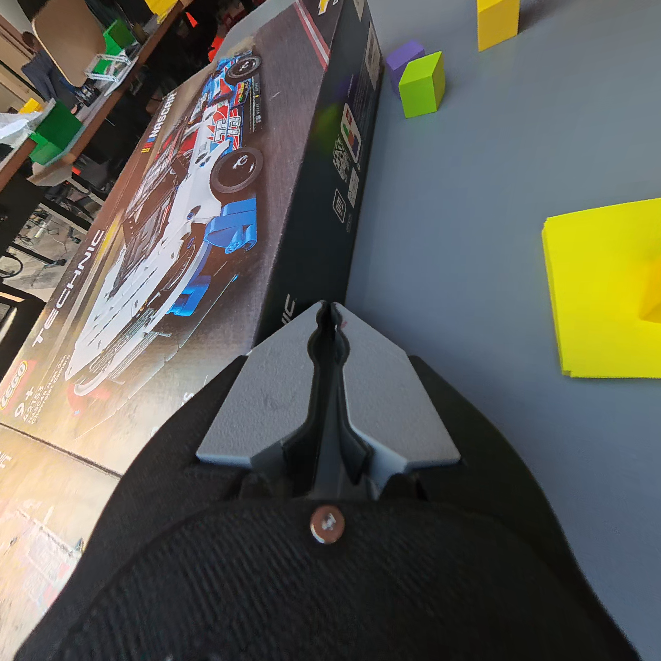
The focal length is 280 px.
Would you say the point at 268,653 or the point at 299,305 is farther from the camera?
the point at 299,305

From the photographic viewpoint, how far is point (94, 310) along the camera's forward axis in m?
0.201

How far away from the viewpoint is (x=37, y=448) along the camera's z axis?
0.159 metres

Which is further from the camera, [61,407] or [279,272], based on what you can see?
[61,407]

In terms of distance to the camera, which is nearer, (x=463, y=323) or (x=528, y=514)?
(x=528, y=514)

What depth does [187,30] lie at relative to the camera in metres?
2.092

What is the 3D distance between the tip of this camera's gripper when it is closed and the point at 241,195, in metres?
0.086

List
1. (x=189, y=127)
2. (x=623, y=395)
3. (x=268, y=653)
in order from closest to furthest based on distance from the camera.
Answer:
(x=268, y=653) → (x=623, y=395) → (x=189, y=127)

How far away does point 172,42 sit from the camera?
1732 mm

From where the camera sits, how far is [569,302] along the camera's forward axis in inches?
4.71

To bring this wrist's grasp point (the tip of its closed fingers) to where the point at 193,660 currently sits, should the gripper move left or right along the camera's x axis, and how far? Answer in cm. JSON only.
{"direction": "left", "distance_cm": 1.8}

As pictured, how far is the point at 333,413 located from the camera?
0.162 meters

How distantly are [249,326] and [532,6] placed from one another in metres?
0.321

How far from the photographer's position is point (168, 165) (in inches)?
9.88

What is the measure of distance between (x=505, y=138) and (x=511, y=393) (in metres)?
0.163

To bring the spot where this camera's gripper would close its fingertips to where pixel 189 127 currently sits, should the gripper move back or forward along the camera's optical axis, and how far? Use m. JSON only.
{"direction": "forward", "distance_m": 0.113}

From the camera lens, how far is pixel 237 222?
6.14 inches

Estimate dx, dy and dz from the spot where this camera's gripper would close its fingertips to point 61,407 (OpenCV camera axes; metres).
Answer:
(-0.160, 0.061, 0.013)

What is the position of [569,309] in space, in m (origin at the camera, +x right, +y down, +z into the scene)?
(0.102, -0.009, 0.119)

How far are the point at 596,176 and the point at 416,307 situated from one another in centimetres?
11.1

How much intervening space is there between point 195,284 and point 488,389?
0.158 m

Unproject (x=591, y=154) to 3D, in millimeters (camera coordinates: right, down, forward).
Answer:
(140, -94, 148)

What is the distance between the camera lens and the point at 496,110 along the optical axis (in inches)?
7.44

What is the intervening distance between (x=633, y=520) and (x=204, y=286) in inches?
7.79

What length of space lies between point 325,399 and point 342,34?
249mm

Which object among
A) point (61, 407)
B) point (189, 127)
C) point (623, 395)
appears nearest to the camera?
point (623, 395)

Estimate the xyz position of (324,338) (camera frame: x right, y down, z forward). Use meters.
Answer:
(-0.003, 0.004, 0.139)
